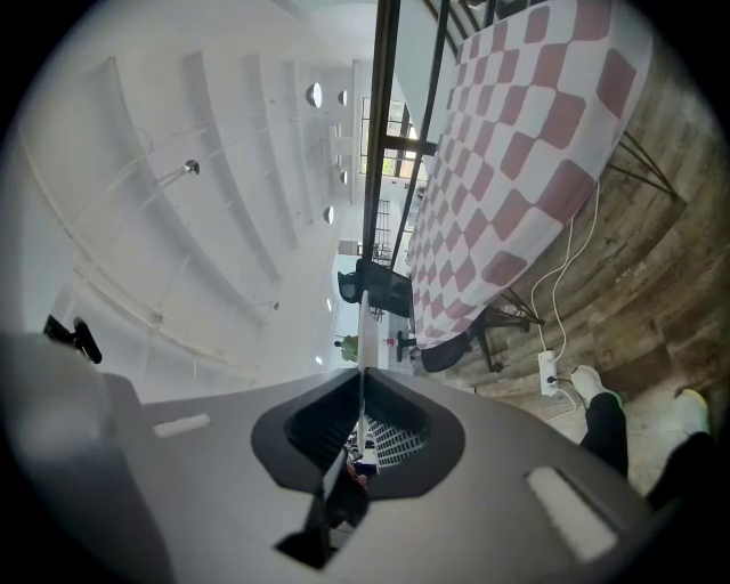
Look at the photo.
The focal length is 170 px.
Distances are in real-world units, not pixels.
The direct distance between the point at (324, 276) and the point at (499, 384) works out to 495.6 centimetres.
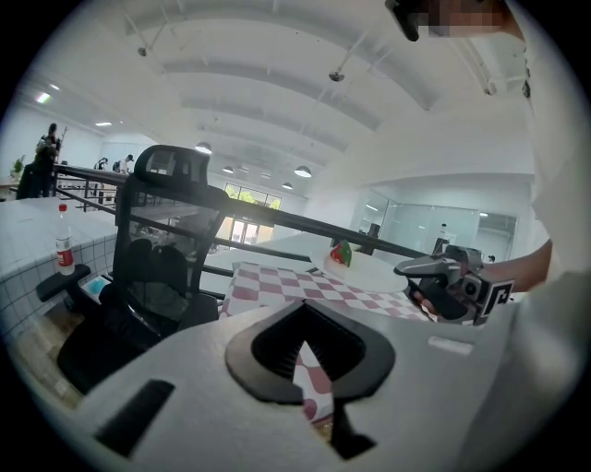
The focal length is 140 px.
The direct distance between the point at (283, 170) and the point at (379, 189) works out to 390.1 centimetres.
